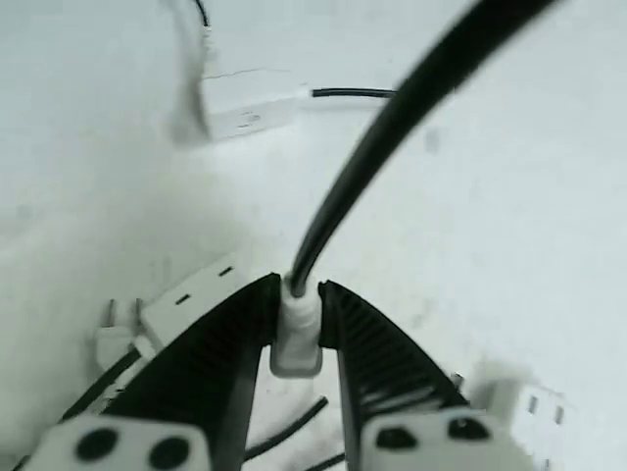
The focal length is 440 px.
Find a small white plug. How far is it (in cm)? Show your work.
Position in the image: (297, 352)
Edges: (277, 326), (320, 326)
Span in the image = 320 - 277 = 43 px
Actual span ~ 1.2 cm
Distance from the camera = focal length * actual span / span in the image = 440 * 1.2 / 43 = 12.3 cm
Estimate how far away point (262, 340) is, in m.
0.115
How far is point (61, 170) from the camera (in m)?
0.244
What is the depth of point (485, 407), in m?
0.204
